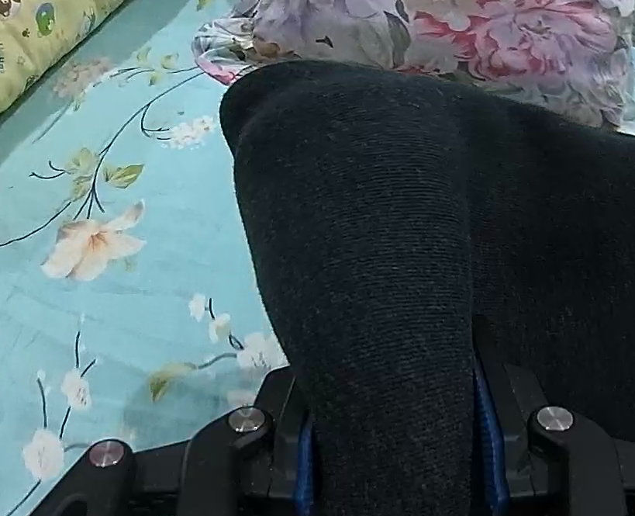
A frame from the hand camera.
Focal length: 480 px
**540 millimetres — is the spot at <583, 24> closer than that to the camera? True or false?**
True.

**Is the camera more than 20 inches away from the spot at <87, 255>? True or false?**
False.

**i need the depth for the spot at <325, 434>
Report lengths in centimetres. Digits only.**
8.7

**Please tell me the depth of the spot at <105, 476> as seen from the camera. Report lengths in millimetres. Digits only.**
71

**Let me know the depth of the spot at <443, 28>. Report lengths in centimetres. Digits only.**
36.4

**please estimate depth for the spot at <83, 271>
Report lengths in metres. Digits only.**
0.280

